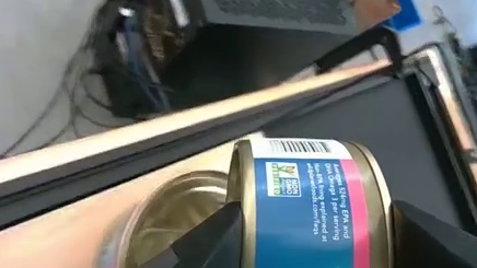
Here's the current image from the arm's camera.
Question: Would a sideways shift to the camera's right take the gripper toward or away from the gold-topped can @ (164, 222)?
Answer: away from

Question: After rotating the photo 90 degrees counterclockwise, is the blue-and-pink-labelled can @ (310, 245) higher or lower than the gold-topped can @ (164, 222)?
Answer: higher

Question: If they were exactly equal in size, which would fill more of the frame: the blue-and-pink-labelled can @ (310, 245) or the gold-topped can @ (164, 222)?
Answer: the blue-and-pink-labelled can

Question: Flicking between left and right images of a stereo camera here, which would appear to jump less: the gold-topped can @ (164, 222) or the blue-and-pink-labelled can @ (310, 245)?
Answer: the gold-topped can

